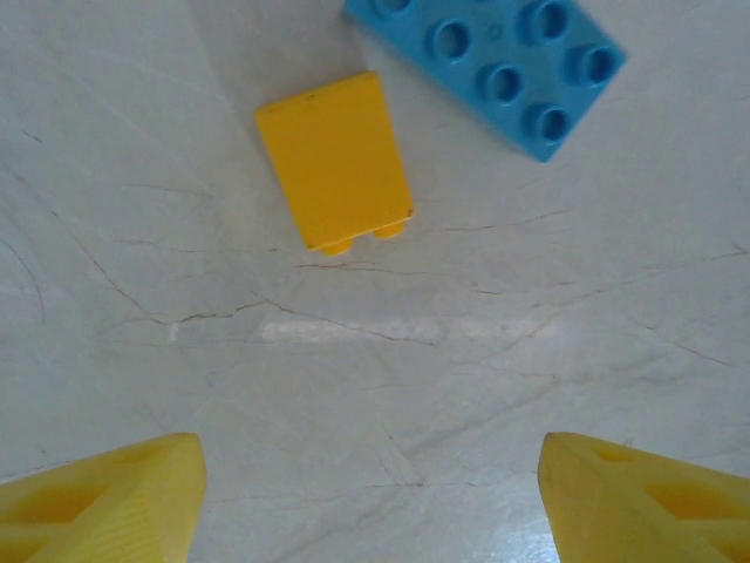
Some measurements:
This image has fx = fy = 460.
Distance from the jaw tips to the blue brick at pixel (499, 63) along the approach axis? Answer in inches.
1.9 inches
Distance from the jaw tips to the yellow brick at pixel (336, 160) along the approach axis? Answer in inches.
2.0 inches
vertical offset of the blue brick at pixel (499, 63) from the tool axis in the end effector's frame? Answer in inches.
2.8 inches up
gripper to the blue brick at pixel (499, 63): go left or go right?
right
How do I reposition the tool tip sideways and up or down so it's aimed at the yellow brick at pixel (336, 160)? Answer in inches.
0.3 inches to the left and 1.9 inches up
